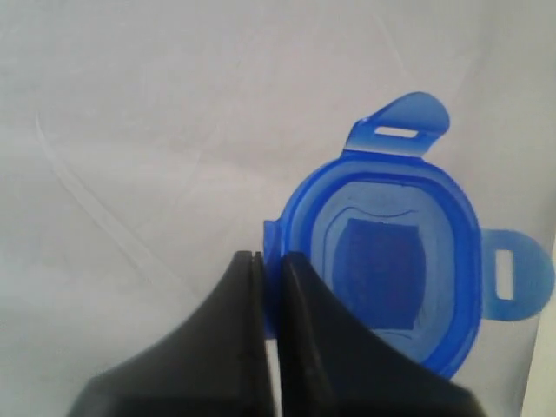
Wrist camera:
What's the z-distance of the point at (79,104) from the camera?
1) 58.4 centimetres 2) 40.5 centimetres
1)
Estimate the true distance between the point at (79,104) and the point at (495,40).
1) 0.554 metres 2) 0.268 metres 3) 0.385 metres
1)
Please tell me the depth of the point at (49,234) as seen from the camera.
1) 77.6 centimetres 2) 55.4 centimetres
2)
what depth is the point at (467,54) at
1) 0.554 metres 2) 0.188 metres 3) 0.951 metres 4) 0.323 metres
1)
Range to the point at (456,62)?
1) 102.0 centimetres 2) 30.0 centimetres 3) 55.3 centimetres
3)
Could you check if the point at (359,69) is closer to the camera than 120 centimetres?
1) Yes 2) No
1)
